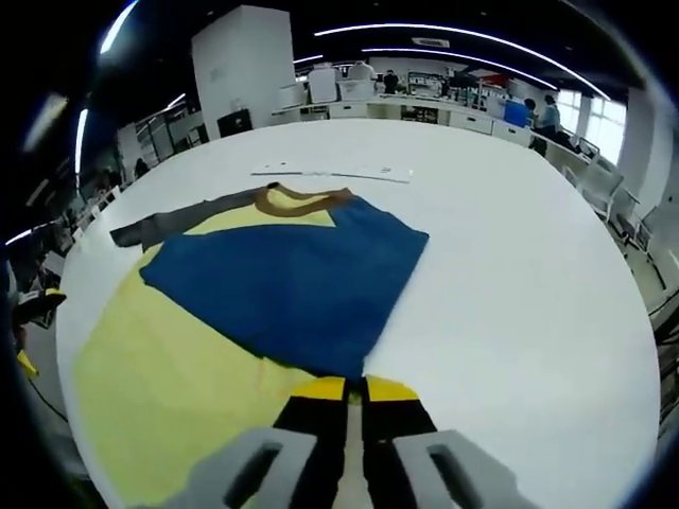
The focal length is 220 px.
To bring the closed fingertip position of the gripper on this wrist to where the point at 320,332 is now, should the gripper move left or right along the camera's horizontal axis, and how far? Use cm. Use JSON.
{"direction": "left", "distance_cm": 3.0}

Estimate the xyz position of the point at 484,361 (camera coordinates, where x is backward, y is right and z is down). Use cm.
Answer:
(-11.7, 8.6, 5.7)

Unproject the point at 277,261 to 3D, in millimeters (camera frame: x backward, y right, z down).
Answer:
(-187, -63, -9)

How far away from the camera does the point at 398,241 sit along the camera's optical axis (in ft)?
0.64

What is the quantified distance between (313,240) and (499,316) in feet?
0.56

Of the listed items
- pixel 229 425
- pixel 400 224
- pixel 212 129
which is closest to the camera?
pixel 229 425

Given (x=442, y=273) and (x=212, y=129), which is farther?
(x=212, y=129)

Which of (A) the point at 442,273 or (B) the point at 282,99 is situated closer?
(A) the point at 442,273

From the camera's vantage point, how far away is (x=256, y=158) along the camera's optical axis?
0.46m

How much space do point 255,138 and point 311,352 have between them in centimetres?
87.1

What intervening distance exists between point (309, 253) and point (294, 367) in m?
0.10

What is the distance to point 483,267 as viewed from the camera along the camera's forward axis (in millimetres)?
172

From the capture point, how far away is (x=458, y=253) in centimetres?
18.6

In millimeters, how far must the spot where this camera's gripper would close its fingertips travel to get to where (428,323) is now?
48

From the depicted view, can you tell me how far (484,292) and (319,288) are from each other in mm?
128

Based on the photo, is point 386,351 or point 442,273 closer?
point 386,351

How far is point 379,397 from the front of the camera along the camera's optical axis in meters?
0.08

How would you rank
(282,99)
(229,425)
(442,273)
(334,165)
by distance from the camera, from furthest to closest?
(282,99), (334,165), (442,273), (229,425)

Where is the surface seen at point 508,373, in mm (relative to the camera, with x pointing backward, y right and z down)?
(-107, 103, 66)

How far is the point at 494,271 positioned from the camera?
0.548 ft

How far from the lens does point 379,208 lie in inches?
9.58

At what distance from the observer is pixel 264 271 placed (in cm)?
17.9

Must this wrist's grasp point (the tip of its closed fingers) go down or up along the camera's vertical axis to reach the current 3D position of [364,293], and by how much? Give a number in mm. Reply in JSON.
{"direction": "up", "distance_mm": 40}

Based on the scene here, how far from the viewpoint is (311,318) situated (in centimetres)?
14.5

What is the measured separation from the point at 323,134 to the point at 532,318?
66.8cm

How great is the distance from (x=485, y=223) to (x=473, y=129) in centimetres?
197.8

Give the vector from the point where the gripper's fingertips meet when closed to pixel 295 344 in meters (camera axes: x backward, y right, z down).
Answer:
(-0.005, -0.046, -0.010)
